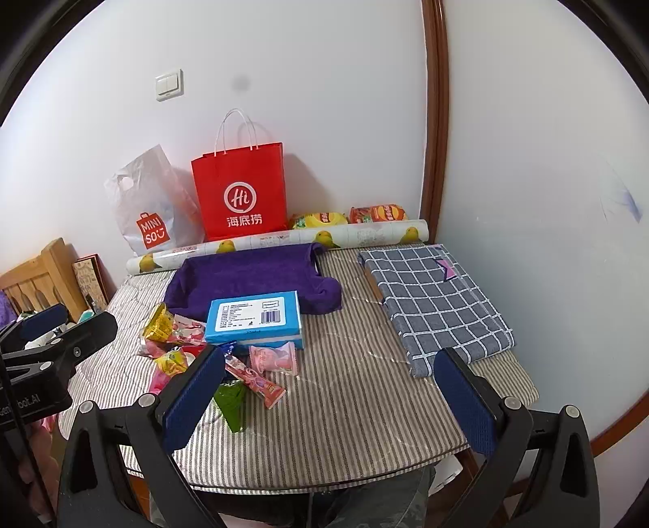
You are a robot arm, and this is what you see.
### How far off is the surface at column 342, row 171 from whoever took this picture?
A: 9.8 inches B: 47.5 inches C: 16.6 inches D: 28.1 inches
D: 28.1 inches

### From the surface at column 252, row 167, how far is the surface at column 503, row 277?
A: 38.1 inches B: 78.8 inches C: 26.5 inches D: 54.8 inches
C: 26.5 inches

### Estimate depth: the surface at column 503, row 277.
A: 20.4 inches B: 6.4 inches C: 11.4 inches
A: 20.4 inches

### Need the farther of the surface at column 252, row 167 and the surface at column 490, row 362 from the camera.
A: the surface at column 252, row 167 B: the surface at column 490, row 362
A: the surface at column 252, row 167

